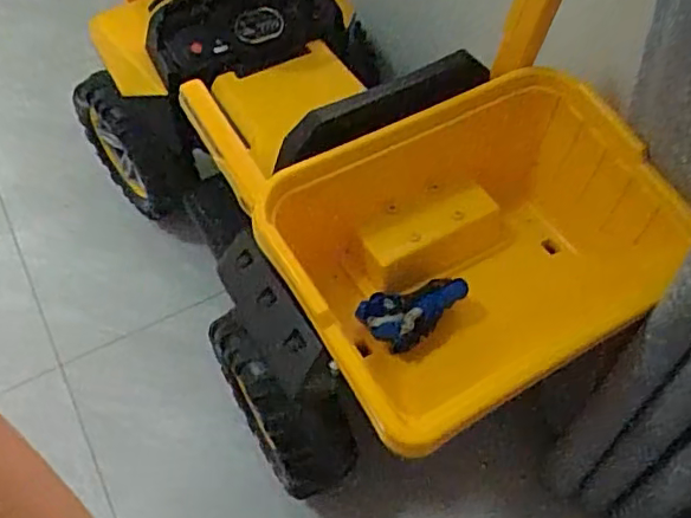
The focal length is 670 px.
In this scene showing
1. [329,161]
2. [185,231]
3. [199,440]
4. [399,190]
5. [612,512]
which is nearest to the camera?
[329,161]

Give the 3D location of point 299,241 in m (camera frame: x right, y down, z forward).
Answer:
(-0.053, -0.020, 0.778)

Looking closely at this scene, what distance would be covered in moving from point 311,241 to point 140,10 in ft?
2.094

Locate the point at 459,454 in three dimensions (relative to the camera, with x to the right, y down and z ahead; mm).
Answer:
(161, 276, 945)

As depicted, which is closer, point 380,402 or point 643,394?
point 380,402

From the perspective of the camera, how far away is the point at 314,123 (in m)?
0.737

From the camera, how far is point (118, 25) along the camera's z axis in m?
1.209

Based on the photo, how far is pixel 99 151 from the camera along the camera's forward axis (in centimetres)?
130.9

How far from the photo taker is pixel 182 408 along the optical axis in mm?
1132

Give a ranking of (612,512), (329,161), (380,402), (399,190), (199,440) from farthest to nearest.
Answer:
(199,440), (612,512), (399,190), (329,161), (380,402)

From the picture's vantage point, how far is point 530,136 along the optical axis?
0.815m

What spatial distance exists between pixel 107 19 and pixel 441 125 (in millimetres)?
781

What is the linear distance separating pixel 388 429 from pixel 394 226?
0.953ft

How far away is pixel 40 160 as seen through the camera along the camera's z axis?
147.6cm

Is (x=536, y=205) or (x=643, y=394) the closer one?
(x=643, y=394)

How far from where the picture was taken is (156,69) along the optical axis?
101.9 centimetres

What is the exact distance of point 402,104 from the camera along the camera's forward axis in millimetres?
772

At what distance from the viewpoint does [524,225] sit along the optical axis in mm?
857

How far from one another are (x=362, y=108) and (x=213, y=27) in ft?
1.258

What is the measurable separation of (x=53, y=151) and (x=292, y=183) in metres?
0.918

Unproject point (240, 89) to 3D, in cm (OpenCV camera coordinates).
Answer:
(-16.2, -26.3, 103.8)

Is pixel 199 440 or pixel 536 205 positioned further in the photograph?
pixel 199 440

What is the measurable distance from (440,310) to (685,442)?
0.334 m
